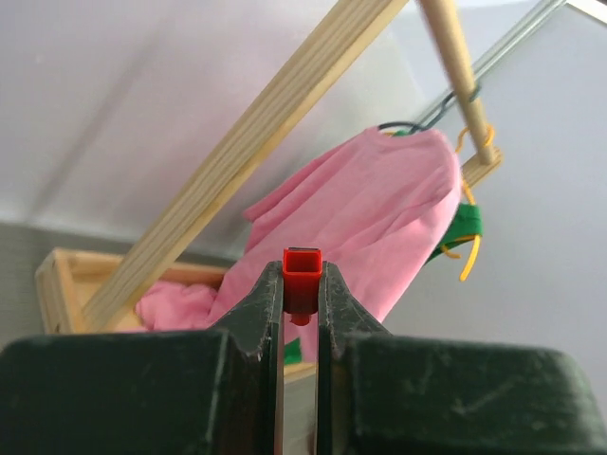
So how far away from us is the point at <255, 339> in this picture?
Measured from the camera, the point at <255, 339> is 7.3 centimetres away.

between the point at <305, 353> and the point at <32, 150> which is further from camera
Of the two, the point at <305, 353> and the point at <32, 150>, the farther is the point at <32, 150>.

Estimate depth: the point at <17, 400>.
The camera is separated from the point at <17, 400> by 3.0 centimetres.

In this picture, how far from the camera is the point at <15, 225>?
Along the camera's viewing axis, the point at <15, 225> is 52.3 centimetres out.

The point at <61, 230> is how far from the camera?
The photo places the point at <61, 230> at a depth of 58.0 centimetres.

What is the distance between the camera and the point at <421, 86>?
The point at <421, 86> lies at roughly 83.4 centimetres from the camera.

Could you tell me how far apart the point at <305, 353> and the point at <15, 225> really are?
Measured in 3D, the distance from the point at <305, 353> to the point at <15, 225> is 45.1 centimetres.

